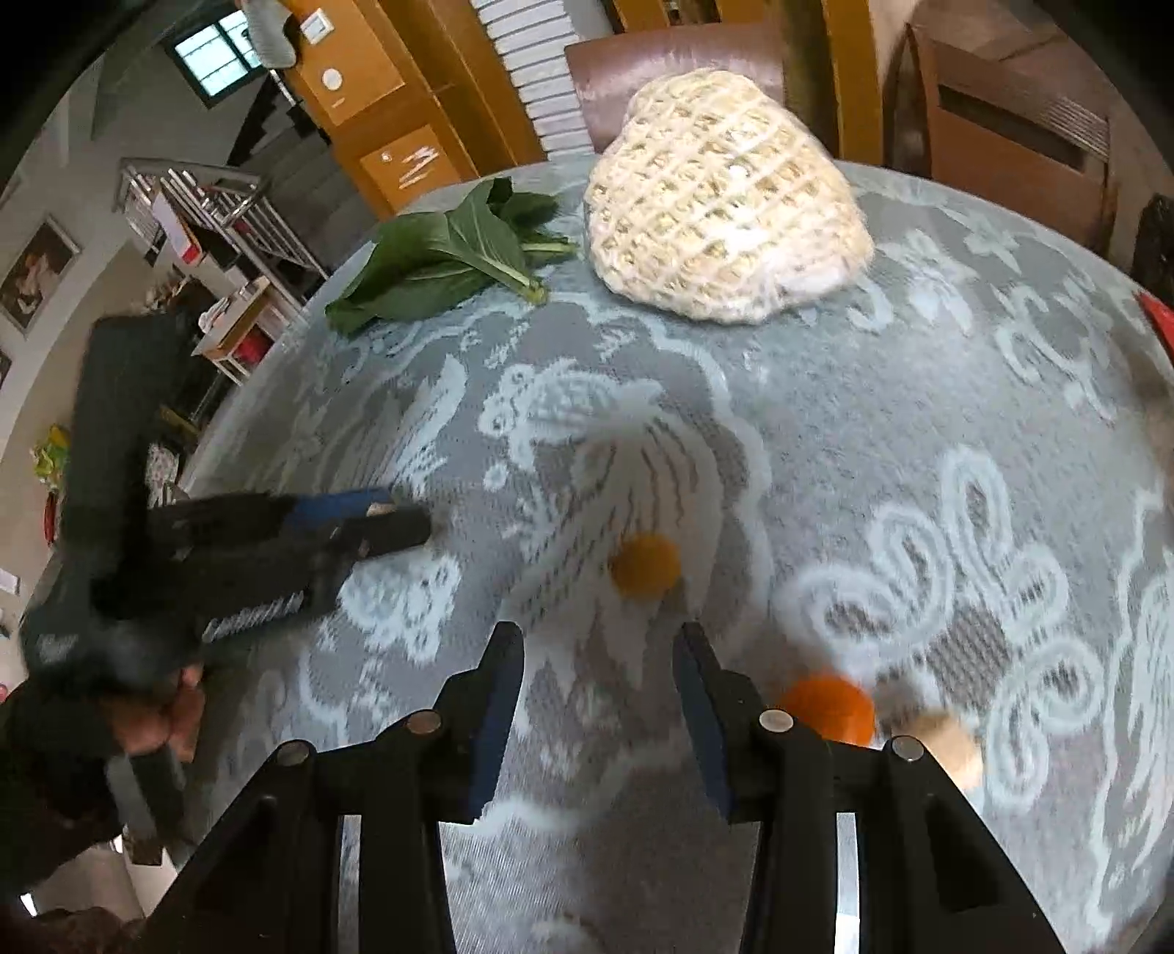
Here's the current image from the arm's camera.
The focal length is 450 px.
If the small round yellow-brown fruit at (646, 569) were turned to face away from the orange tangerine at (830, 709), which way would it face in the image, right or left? left
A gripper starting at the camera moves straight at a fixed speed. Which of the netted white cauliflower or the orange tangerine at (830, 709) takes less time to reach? the orange tangerine
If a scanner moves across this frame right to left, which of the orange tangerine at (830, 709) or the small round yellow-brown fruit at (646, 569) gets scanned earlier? the orange tangerine
